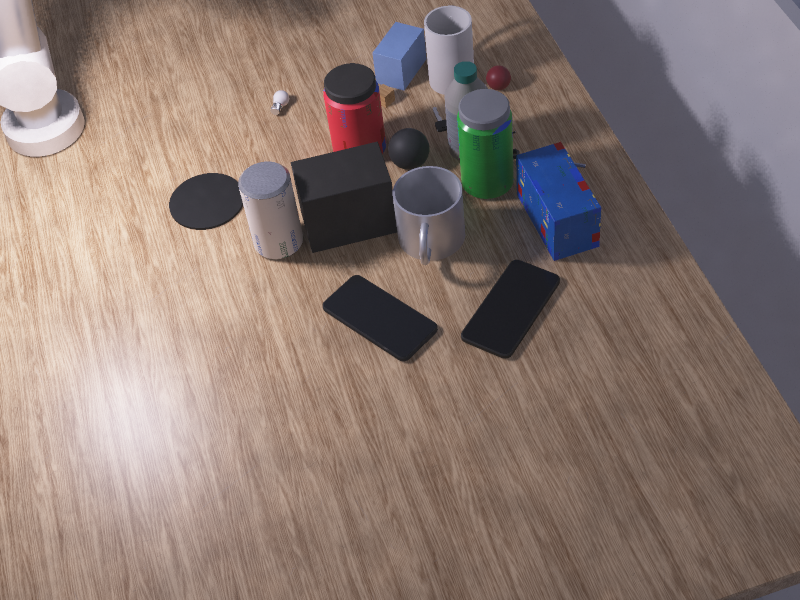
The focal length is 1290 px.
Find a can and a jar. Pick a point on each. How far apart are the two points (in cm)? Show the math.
Can: pixel (271, 210), depth ≈ 161.4 cm
Jar: pixel (353, 107), depth ≈ 170.0 cm
Difference in the image plane ≈ 17.3 cm
Depth difference = 170.0 - 161.4 = 8.6 cm
Straight-line distance = √(difference in the image plane² + depth difference²) = √(17.3² + 8.6²) = 19.3 cm
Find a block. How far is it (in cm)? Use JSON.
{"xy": [399, 55], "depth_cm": 183.9}
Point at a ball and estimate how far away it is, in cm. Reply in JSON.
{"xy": [498, 77], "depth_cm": 183.3}
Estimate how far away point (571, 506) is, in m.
1.423
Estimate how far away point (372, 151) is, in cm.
166.3
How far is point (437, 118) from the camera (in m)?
1.830
